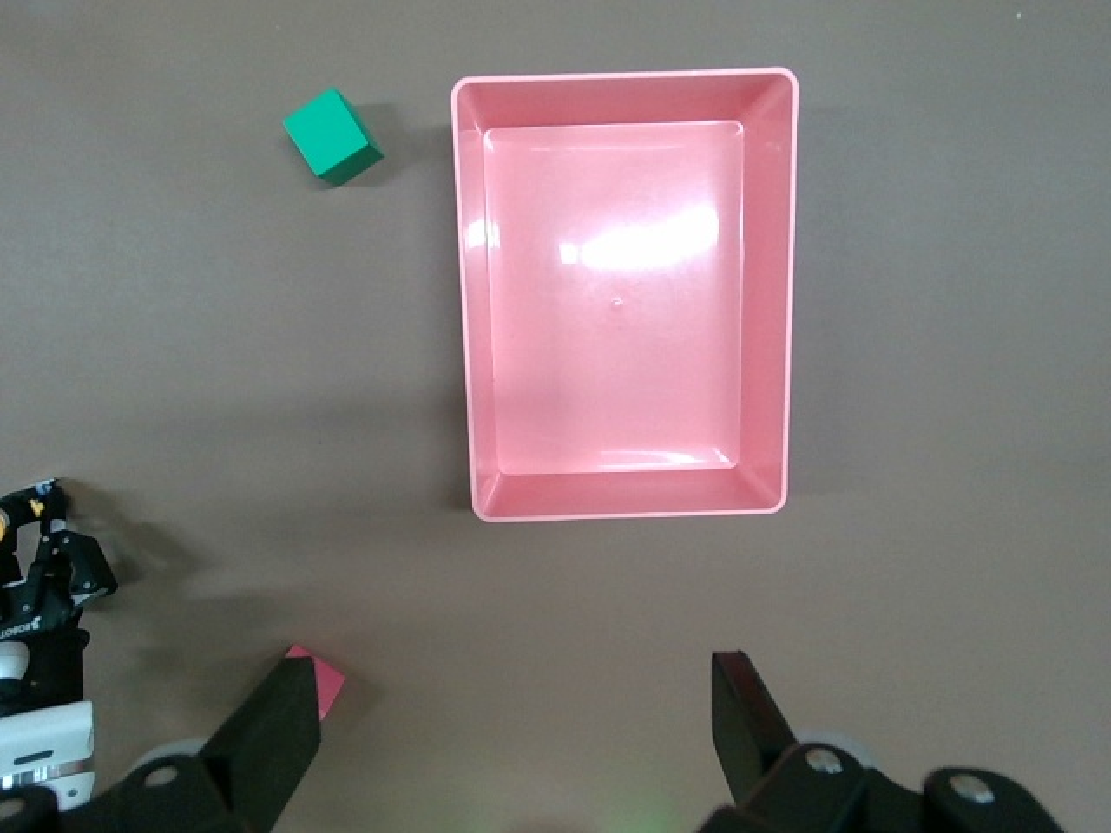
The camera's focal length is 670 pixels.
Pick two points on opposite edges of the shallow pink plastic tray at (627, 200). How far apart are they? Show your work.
True span ≈ 32.2 cm
Edge pixels: (624, 74), (638, 513)
Apparent span = √((638 − 624)² + (513 − 74)²) = 439 px
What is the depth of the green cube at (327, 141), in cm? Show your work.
True span ≈ 5.2 cm
Edge pixels: (303, 158), (360, 120)
Apparent span = √((360 − 303)² + (158 − 120)²) = 69 px
Depth = focal length × true span / apparent span = 670 × 5.2 / 69 = 50.5 cm
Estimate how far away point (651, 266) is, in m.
0.577
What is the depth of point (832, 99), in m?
0.551
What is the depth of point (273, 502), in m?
0.615
